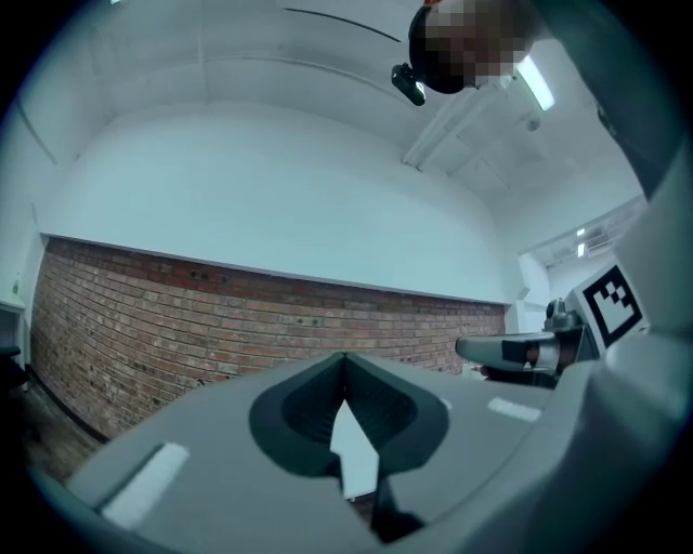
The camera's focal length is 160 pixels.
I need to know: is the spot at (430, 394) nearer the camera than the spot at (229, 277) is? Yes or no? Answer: Yes
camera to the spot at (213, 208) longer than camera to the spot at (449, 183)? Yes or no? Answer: No
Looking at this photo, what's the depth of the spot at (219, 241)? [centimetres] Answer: 67.3 centimeters
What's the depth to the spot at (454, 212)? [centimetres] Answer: 149.2 centimeters
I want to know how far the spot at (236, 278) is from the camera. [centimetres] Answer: 78.7 centimeters
